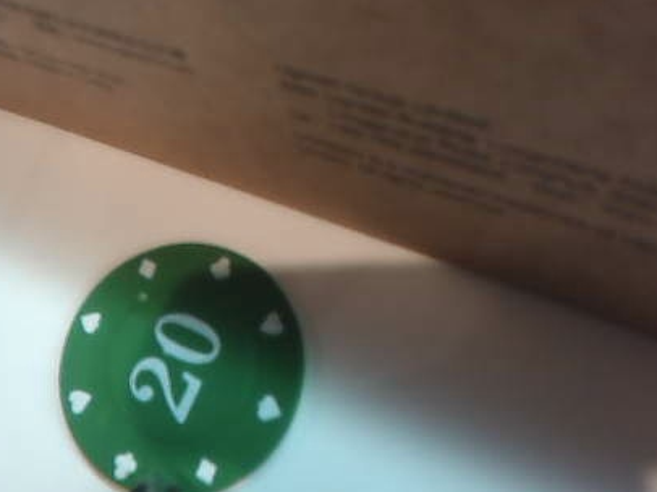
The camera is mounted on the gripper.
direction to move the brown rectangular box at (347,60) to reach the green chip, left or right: left
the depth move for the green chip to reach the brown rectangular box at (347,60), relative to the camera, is closer
